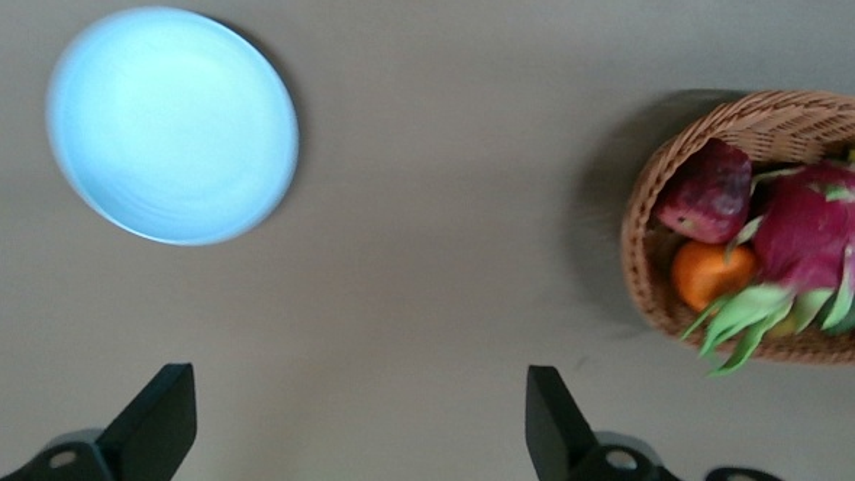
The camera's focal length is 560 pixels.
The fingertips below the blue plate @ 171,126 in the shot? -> Yes
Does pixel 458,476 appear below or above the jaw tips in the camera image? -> Below
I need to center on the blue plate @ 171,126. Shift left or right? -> Left
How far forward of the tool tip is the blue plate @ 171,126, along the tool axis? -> 32.4 cm
